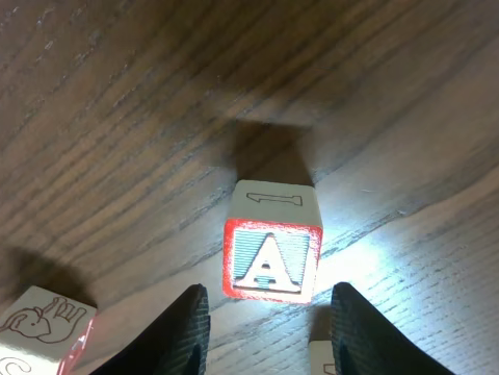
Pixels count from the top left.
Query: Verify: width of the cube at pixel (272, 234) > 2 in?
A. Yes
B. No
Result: B
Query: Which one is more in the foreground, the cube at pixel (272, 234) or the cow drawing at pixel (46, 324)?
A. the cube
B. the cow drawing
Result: A
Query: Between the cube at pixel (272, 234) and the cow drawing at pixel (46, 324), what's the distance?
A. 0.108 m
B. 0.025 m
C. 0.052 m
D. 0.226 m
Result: A
